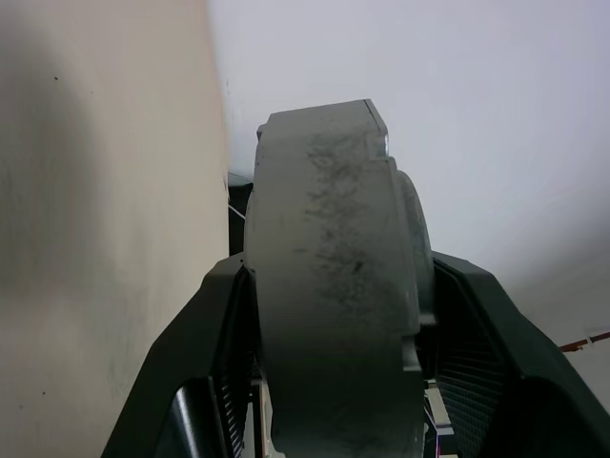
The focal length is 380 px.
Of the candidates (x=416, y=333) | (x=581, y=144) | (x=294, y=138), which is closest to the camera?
(x=416, y=333)

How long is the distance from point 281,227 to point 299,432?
0.041m

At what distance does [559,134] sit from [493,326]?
0.912m

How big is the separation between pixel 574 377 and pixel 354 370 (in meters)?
0.036

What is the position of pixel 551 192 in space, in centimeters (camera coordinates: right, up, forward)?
(58.1, 9.0, 87.6)

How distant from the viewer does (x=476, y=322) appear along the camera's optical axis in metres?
0.065

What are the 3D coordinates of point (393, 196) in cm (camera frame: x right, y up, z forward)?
(1.8, 0.7, 7.5)

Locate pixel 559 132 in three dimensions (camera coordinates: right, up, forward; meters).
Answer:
(0.536, 0.208, 0.784)

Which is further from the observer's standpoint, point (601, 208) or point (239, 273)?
point (601, 208)

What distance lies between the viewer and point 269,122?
0.100 metres

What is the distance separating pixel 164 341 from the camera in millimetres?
64

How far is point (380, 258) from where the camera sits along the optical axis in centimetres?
7.0

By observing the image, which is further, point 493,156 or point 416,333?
point 493,156

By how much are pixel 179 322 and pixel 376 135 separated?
0.058 metres

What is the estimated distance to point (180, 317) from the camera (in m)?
0.067

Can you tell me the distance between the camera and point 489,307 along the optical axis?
6.5cm

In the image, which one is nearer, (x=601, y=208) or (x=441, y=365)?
(x=441, y=365)

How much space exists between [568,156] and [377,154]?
3.091 ft

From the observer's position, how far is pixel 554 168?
836mm

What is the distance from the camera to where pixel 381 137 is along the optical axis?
85 millimetres

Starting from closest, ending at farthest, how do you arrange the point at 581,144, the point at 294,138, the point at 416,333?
1. the point at 416,333
2. the point at 294,138
3. the point at 581,144

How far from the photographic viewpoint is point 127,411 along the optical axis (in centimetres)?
5.8

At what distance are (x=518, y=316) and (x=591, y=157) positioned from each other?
983mm
